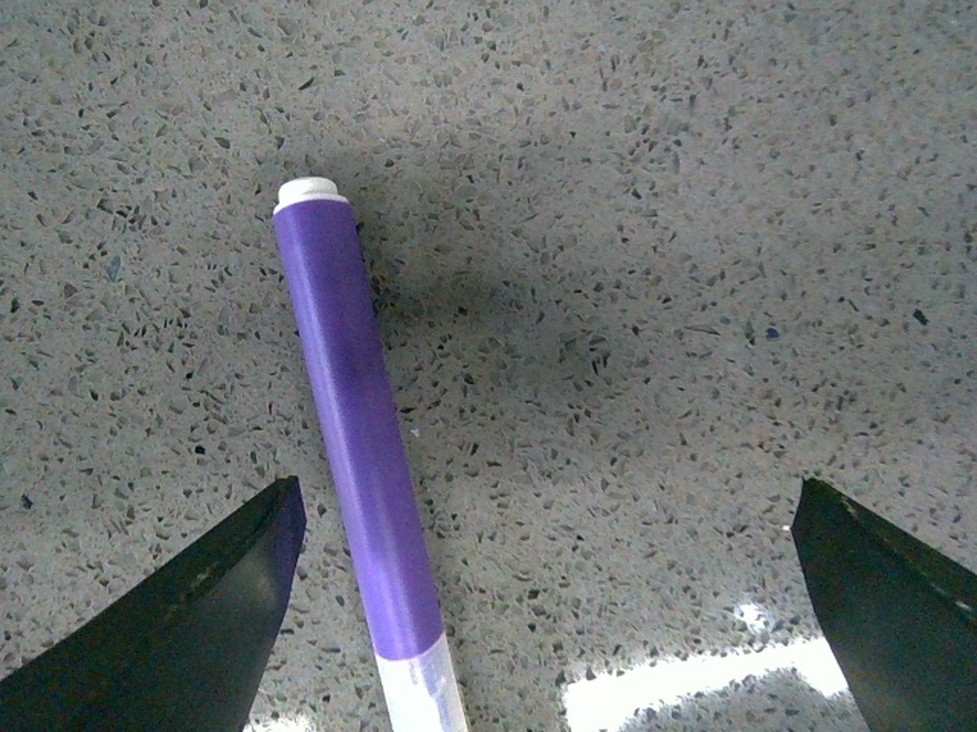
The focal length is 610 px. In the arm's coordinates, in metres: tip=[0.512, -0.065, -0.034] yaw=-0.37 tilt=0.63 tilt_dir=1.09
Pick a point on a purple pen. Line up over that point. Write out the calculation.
Purple pen: pixel (313, 217)
Going straight down, the gripper lands at: (513, 485)
Error right in the picture: about -0.042 m
Error up in the picture: about 0.052 m
Picture right, in the arm's axes = (cos(yaw), sin(yaw)) = (cos(-0.37), sin(-0.37)) = (0.932, -0.362)
Picture up, in the arm's axes = (-sin(yaw), cos(yaw)) = (0.362, 0.932)
Move = error right * picture right + error up * picture up = -0.042 * (0.932, -0.362) + 0.052 * (0.362, 0.932) = (-0.020, 0.064) m
Target = tip + move = (0.512, -0.065) + (-0.020, 0.064) = (0.492, -0.001) m
Length of the move = sqrt((-0.020)^2 + 0.064^2) = 0.067 m
Lined up before moving (within 0.02 m)? 0.067 >= 0.02, so no
